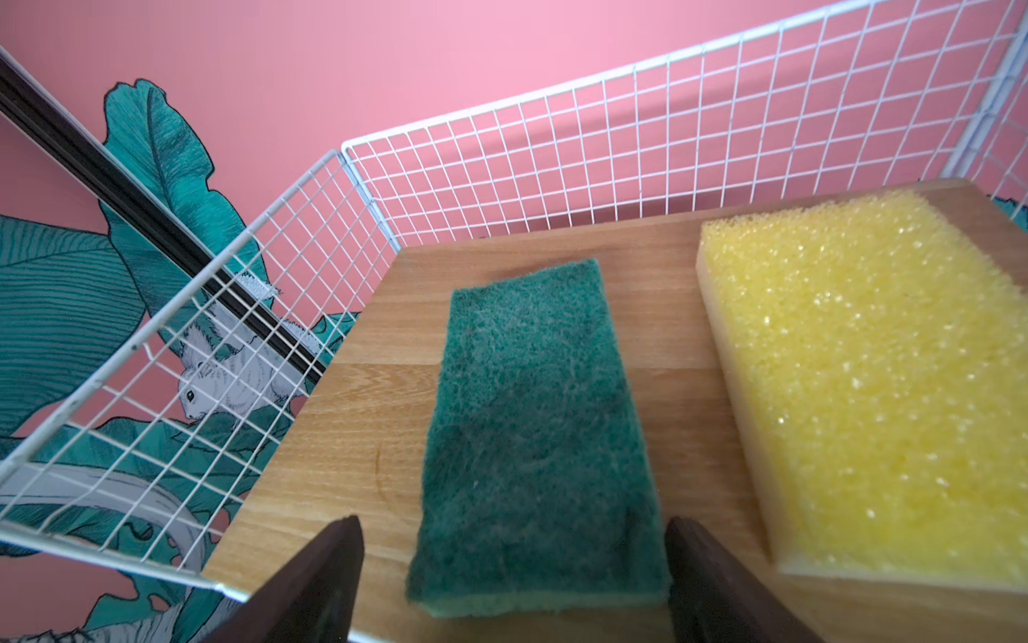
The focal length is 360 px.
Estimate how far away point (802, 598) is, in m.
0.087
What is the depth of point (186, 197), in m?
0.507
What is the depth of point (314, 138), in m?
0.421
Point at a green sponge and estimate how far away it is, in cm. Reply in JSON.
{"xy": [540, 523], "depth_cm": 9.5}
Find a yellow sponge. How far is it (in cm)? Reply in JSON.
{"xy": [869, 322], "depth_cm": 10.0}
